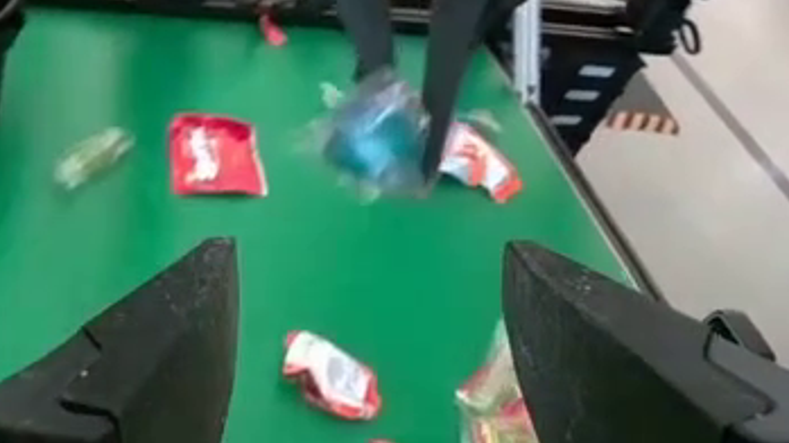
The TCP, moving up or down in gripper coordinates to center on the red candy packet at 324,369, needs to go 23.8 cm down.
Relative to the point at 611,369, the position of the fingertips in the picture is higher.
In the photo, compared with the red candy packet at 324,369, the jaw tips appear higher.
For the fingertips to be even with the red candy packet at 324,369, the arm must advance 29.1 cm.
